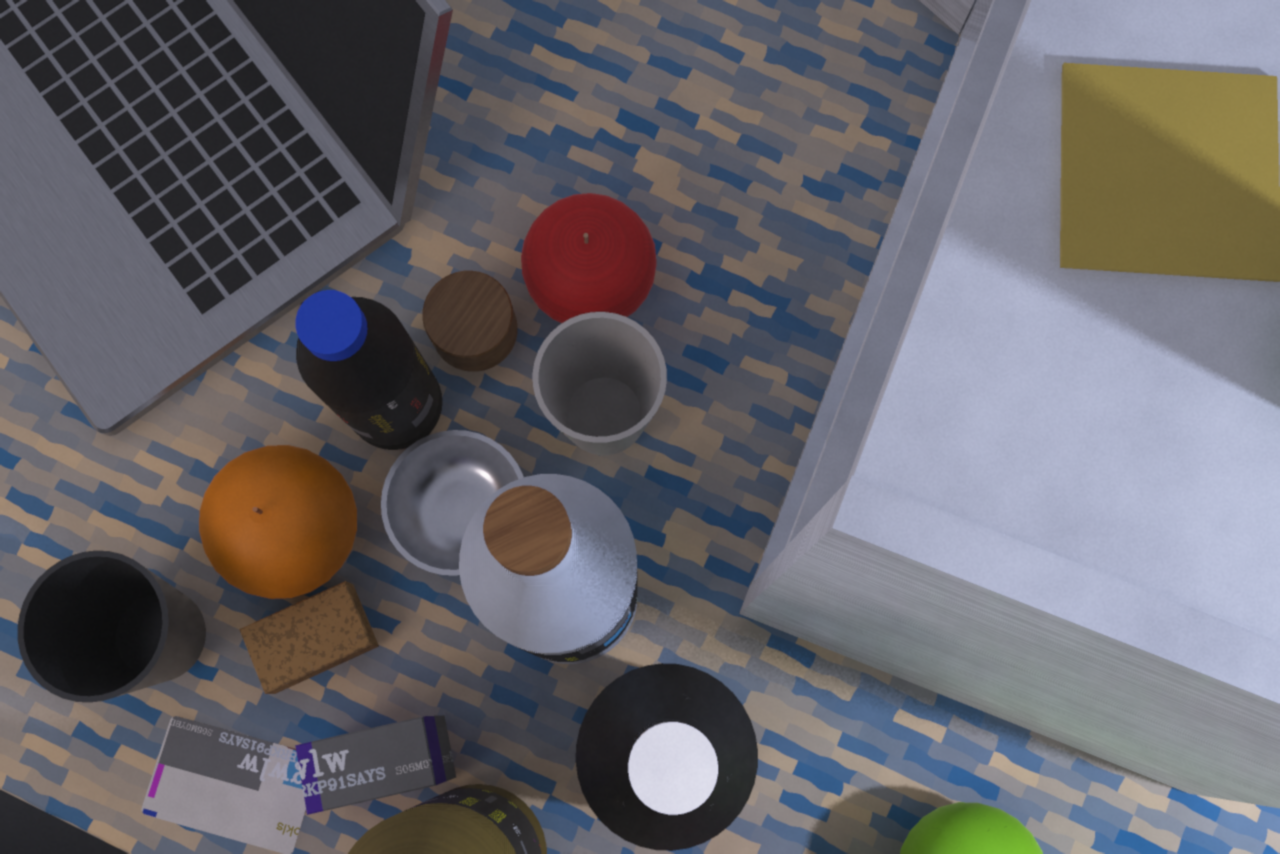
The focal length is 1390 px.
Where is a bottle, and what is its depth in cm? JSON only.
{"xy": [551, 568], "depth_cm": 49.3}
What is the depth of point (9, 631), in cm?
77.4
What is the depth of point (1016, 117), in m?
0.42
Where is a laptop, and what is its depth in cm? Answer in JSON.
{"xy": [198, 173], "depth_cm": 81.2}
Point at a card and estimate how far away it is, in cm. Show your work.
Pixel: (227, 785)
Edge pixels: (216, 834), (244, 735)
Apparent size = sqrt((244 - 216)^2 + (834 - 735)^2) = 103 px
True size ≈ 5.4 cm
Distance from the camera = focal length * true size / apparent size = 1390 * 5.4 / 103 = 72.9 cm
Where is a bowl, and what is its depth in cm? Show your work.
Pixel: (441, 494)
Edge pixels: (403, 554), (481, 435)
Apparent size = sqrt((481 - 403)^2 + (554 - 435)^2) = 142 px
True size ≈ 7.8 cm
Distance from the camera = focal length * true size / apparent size = 1390 * 7.8 / 142 = 76.4 cm
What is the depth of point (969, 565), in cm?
39.7
